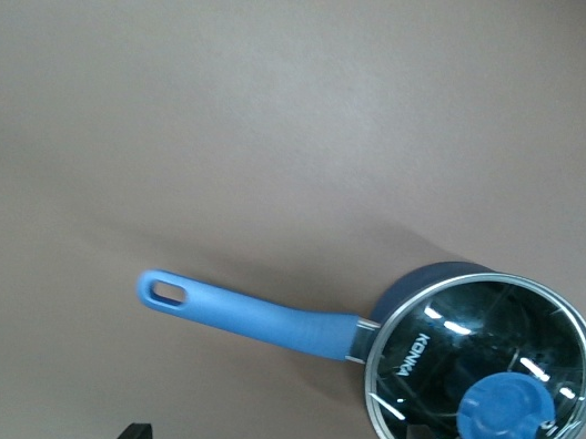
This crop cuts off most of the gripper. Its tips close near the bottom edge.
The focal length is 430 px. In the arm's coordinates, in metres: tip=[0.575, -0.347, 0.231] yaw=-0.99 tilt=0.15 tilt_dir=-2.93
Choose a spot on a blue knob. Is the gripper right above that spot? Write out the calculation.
Blue knob: at (503, 409)
Spot straight below the gripper: (305, 308)
Error right in the picture ~ 0.131 m
Error up in the picture ~ -0.056 m
Picture right, in the arm's axes = (cos(yaw), sin(yaw)) = (cos(-0.99), sin(-0.99)) = (0.549, -0.836)
Picture up, in the arm's axes = (-sin(yaw), cos(yaw)) = (0.836, 0.549)
Move = error right * picture right + error up * picture up = 0.131 * (0.549, -0.836) + (-0.056) * (0.836, 0.549) = (0.025, -0.140) m
New position = tip + move = (0.575, -0.347) + (0.025, -0.140) = (0.600, -0.487) m
Length of the move = sqrt(0.025**2 + (-0.140)**2) = 0.142 m
Lined up (within 0.02 m)? 0.142 >= 0.02, so no
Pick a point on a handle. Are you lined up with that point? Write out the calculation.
Handle: at (313, 333)
Spot straight below the gripper: (305, 308)
Error right in the picture ~ 0.005 m
Error up in the picture ~ -0.018 m
Picture right, in the arm's axes = (cos(yaw), sin(yaw)) = (cos(-0.99), sin(-0.99)) = (0.549, -0.836)
Picture up, in the arm's axes = (-sin(yaw), cos(yaw)) = (0.836, 0.549)
Move = error right * picture right + error up * picture up = 0.005 * (0.549, -0.836) + (-0.018) * (0.836, 0.549) = (-0.012, -0.014) m
New position = tip + move = (0.575, -0.347) + (-0.012, -0.014) = (0.563, -0.361) m
Length of the move = sqrt((-0.012)**2 + (-0.014)**2) = 0.018 m
Lined up (within 0.02 m)? 0.018 < 0.02, so yes
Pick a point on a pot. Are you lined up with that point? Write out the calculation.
Pot: at (476, 354)
Spot straight below the gripper: (305, 308)
Error right in the picture ~ 0.124 m
Error up in the picture ~ -0.035 m
Picture right, in the arm's axes = (cos(yaw), sin(yaw)) = (cos(-0.99), sin(-0.99)) = (0.549, -0.836)
Picture up, in the arm's axes = (-sin(yaw), cos(yaw)) = (0.836, 0.549)
Move = error right * picture right + error up * picture up = 0.124 * (0.549, -0.836) + (-0.035) * (0.836, 0.549) = (0.039, -0.123) m
New position = tip + move = (0.575, -0.347) + (0.039, -0.123) = (0.614, -0.470) m
Length of the move = sqrt(0.039**2 + (-0.123)**2) = 0.129 m
Lined up (within 0.02 m)? 0.129 >= 0.02, so no
